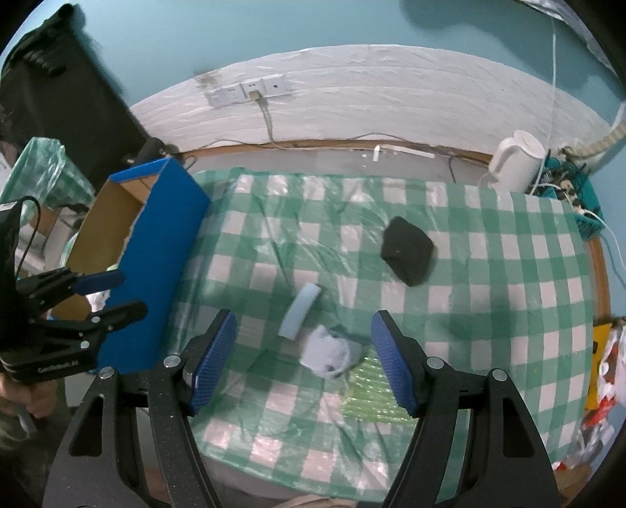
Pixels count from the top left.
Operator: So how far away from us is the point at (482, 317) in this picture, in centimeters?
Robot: The estimated depth of the point at (482, 317) from the camera is 22.2 centimeters.
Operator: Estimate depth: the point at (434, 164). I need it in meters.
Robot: Along the camera's viewing axis, the point at (434, 164) is 0.744 meters out.
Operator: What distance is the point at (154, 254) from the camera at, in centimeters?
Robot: The distance between the lens and the point at (154, 254) is 27.8 centimeters.
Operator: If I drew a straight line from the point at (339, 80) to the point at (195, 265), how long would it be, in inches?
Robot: The direct distance between the point at (339, 80) and the point at (195, 265) works out to 27.2 inches.
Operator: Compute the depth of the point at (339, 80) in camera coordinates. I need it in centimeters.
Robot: The point at (339, 80) has a depth from the camera of 61.6 centimeters.
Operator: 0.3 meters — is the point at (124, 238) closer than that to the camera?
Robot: no
